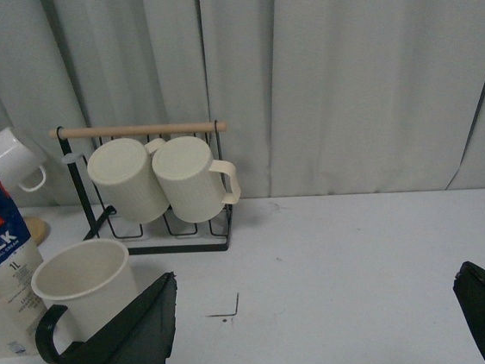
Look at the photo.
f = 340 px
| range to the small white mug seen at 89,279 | 16.5 inches |
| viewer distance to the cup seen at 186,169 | 16.6 inches |
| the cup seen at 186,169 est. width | 3.5 inches |
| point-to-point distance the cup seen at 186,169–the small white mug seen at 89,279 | 7.1 inches |
